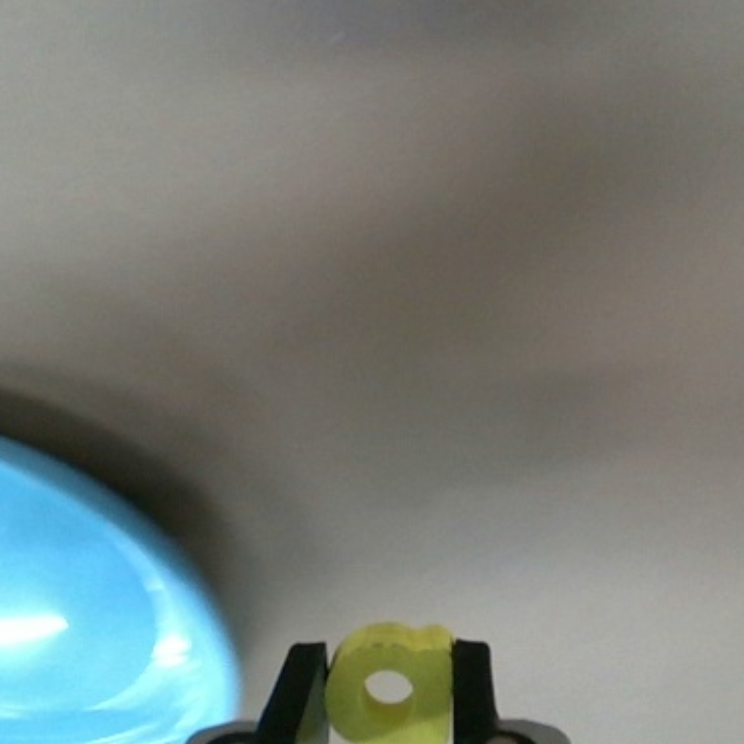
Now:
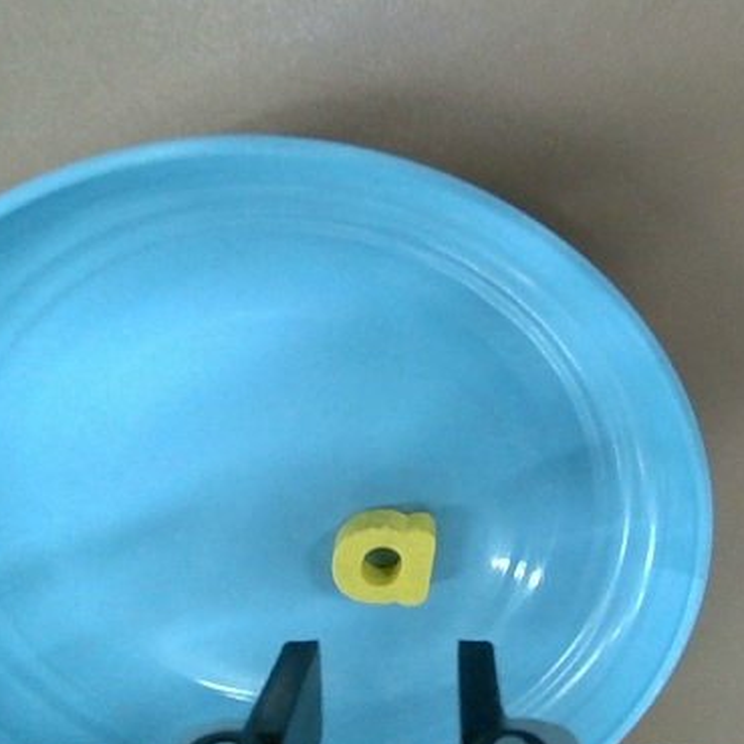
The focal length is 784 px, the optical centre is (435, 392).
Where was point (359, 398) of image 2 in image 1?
[6, 544]
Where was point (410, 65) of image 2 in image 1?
[40, 354]
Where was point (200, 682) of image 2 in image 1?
out of view
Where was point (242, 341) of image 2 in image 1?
out of view
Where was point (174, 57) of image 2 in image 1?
out of view
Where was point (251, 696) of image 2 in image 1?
out of view
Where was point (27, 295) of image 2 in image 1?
out of view
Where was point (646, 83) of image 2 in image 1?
[221, 394]
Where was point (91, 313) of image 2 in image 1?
out of view
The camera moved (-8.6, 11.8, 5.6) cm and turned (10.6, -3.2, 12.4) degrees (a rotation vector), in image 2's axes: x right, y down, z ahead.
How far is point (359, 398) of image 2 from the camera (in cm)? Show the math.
Match in image 1: (6, 544)
Lens distortion: small
Without the rotation = (6, 544) rotated by (-10.6, 3.2, -12.4) degrees = (95, 784)
Disparity in y = 784 − 398 = 386 px
Pixels from centre = 784 − 392 = 392 px
Depth = (focal length × move down − pixels from centre × move ahead) / disparity = (784 × 11.8 − 392 × 5.6) / 386 = (9251.2 − 2195.2) / 386 = 7056 / 386 = 18.3 cm
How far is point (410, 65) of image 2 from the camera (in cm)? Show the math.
Match in image 1: (40, 354)
Lens distortion: small
Without the rotation = (40, 354) rotated by (-10.6, 3.2, -12.4) degrees = (103, 579)
Disparity in y = 579 − 65 = 514 px
Pixels from centre = 579 − 392 = 187 px
Depth = (focal length × move down − pixels from centre × move ahead) / disparity = (784 × 11.8 − 187 × 5.6) / 514 = (9251.2 − 1047.2) / 514 = 8204 / 514 = 16.0 cm
